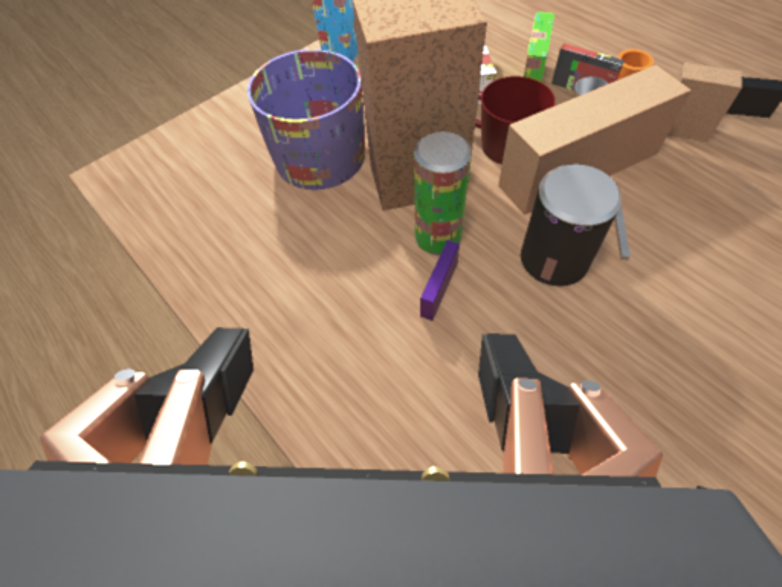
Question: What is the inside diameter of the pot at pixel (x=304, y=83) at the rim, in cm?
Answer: 12.2 cm

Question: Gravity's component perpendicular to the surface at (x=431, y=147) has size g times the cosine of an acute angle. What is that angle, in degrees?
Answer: 1°

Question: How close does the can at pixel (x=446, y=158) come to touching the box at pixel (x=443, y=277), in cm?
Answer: 0.6 cm

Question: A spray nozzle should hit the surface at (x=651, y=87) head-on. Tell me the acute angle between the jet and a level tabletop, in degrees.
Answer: 90°

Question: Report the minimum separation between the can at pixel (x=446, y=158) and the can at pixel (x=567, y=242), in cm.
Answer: 6.6 cm

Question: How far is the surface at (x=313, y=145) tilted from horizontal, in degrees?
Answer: 89°

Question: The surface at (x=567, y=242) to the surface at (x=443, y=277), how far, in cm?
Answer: 12.1 cm

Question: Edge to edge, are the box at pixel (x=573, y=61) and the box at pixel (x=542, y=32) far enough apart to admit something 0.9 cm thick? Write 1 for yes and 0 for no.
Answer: 1

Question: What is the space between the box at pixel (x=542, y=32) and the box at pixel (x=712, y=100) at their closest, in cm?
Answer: 15.6 cm

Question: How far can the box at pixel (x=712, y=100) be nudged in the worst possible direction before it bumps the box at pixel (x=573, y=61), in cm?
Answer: 6.6 cm

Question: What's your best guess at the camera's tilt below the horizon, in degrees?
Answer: 58°

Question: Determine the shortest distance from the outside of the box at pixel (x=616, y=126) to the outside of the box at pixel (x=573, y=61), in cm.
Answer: 5.7 cm

